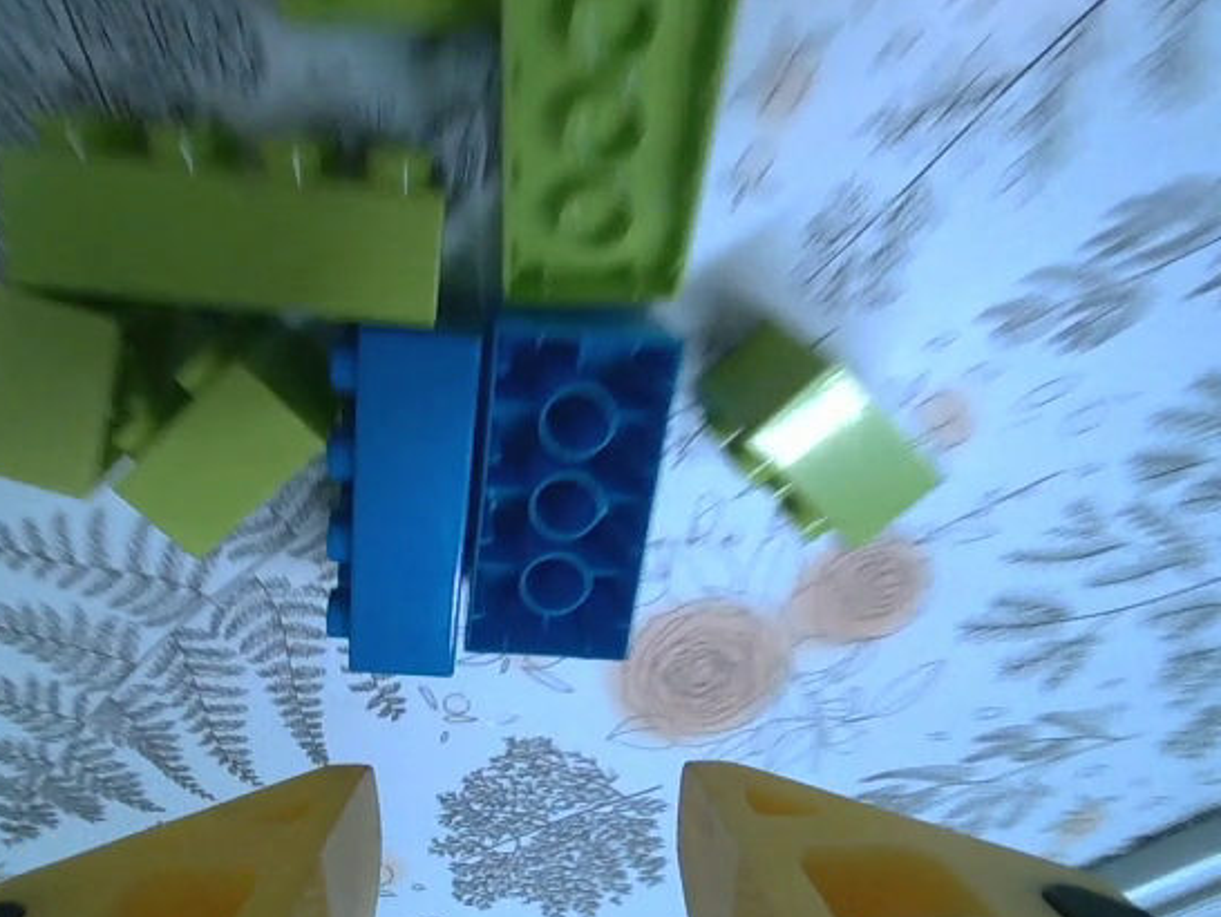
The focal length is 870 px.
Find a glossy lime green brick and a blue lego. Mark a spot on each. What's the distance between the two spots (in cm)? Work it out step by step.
Glossy lime green brick: at (618, 27), depth ≈ 11.9 cm
Blue lego: at (578, 385), depth ≈ 14.6 cm
Offset across the image ≈ 4.6 cm
Depth offset = 14.6 - 11.9 = 2.7 cm
Distance = √(offset across the image² + depth offset²) = √(4.6² + 2.7²) = 5.3 cm
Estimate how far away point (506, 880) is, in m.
0.22
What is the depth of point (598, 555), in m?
0.16
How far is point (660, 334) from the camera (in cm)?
14.4
